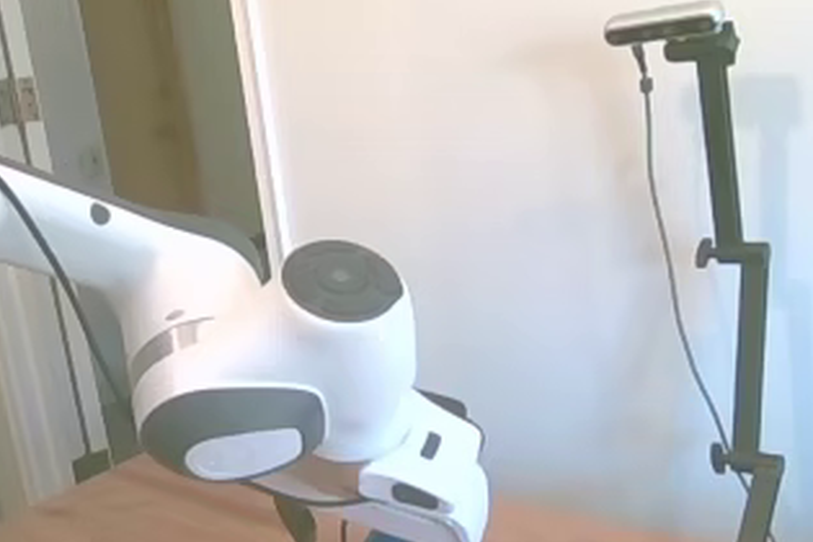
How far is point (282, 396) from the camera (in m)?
0.579
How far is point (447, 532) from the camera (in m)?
0.708
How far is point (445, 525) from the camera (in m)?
0.702
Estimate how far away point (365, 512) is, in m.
0.733
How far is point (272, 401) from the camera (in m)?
0.576
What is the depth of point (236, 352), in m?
0.574
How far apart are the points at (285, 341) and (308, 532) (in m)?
0.293
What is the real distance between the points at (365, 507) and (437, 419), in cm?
9.2
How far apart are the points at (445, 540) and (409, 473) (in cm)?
8.7
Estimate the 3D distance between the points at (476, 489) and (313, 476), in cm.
11.3
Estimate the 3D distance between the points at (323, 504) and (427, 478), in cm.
11.8
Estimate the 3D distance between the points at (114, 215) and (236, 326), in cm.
11.0
